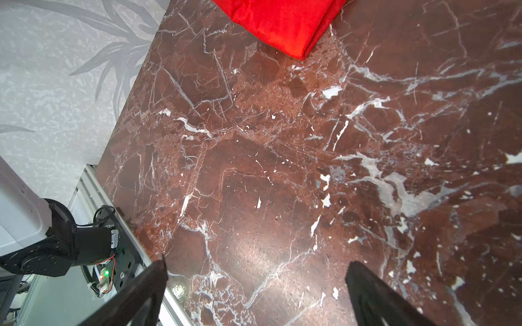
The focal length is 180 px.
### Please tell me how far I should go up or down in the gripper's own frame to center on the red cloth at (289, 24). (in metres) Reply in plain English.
Move the gripper 0.136 meters up.

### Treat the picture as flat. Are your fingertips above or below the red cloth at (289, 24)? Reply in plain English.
In the picture, the fingertips are below the red cloth at (289, 24).

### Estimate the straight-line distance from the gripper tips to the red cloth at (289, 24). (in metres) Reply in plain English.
That's about 0.291 meters.

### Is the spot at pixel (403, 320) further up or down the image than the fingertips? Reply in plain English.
In the image, the spot at pixel (403, 320) appears further down.

